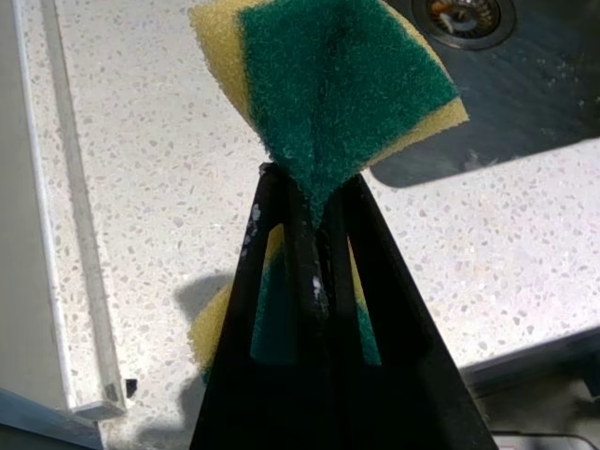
Euclidean the spot at (518,88)–the spot at (174,241) (inches): 17.1
3D dist the spot at (566,232) to the spot at (184,336) (inches): 8.1
pixel of the speckled counter: (591,205)
